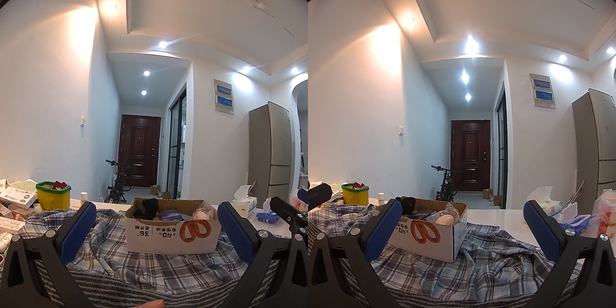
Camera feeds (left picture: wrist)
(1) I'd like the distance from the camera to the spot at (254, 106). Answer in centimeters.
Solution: 185.7 centimeters.
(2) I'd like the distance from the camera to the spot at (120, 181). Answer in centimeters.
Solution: 252.9 centimeters.
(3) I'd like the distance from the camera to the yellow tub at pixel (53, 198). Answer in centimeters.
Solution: 40.0 centimeters.
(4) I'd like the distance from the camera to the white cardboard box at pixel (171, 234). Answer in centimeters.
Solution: 26.7 centimeters.
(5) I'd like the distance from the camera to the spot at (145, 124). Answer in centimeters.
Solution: 434.8 centimeters.
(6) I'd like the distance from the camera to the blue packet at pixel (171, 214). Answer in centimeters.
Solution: 33.4 centimeters.
